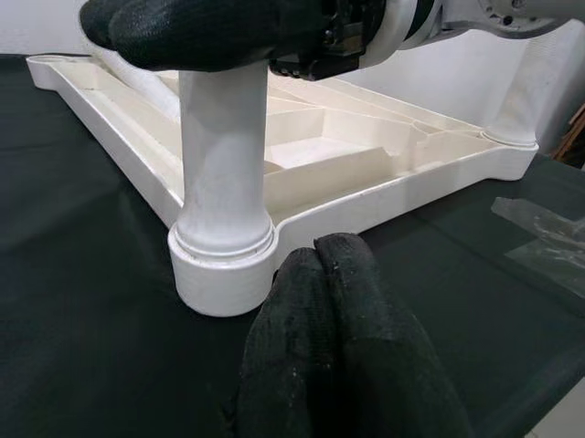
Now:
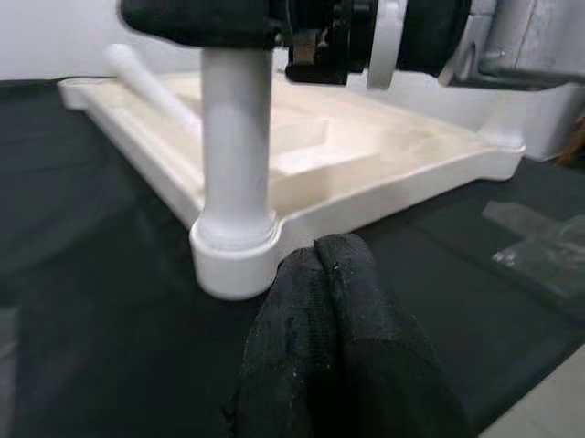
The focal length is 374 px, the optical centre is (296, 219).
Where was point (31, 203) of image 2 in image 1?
out of view
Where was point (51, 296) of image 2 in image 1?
[8, 300]
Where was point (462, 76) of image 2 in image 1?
moved
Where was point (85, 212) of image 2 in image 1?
[54, 202]
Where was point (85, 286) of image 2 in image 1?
[49, 289]
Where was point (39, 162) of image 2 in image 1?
[5, 146]
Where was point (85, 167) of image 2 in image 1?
[57, 153]
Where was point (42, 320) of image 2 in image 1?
out of view
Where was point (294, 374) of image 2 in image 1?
on the gripper
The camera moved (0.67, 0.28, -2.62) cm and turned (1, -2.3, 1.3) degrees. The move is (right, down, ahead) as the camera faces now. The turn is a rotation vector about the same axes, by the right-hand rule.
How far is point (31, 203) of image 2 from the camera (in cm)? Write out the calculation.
Same point in image 1: out of view, so can't triangulate
Depth ≈ 32.5 cm
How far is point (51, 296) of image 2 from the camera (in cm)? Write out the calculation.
Same point in image 1: (8, 300)
Lens distortion: small
Without the rotation = (8, 300) rotated by (-1, 2.3, -1.3) degrees = (32, 311)
Disparity in x = 32 - 51 = -19 px
Pixels from centre = 32 - 296 = -264 px
Depth = (focal length · move right - pixels from centre · move ahead) / disparity = (374 · 0.67 - (-264) · (-2.62)) / (-19) = (250.58 - 691.68) / (-19) = -441.1 / (-19) = 23.2 cm
